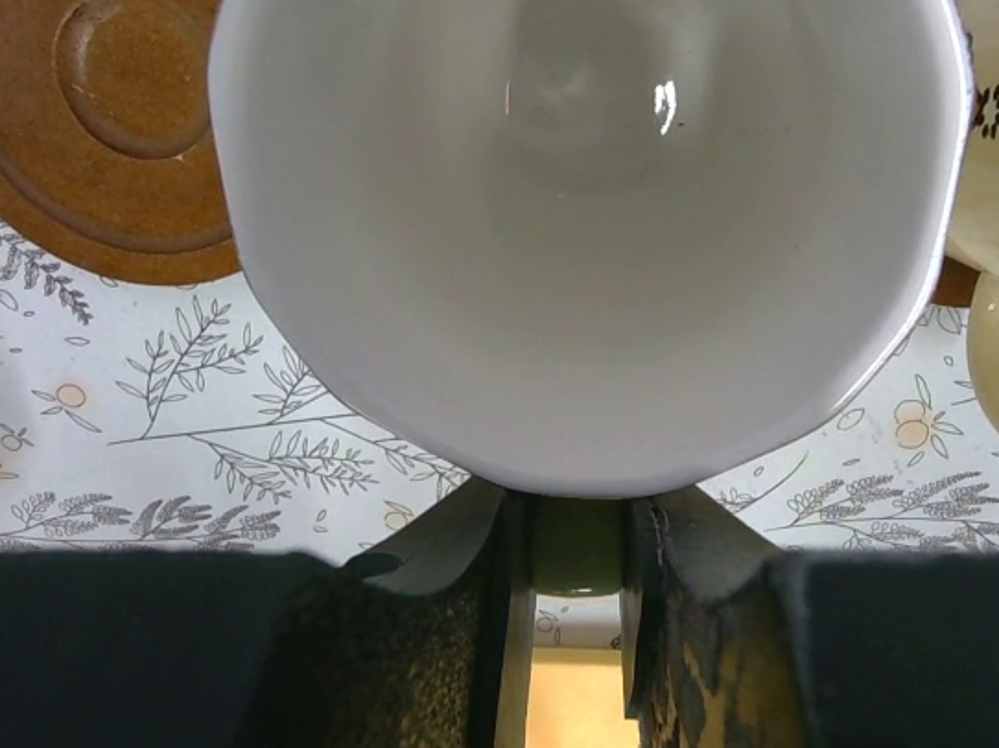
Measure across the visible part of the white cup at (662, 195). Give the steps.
Actual size ≈ 7.8 cm
Endpoints: (229, 195), (951, 195)
Size in pixels = 951 - 229 = 722 px
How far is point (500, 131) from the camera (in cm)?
9.9
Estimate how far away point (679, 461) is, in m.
0.087
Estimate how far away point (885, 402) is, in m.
0.226
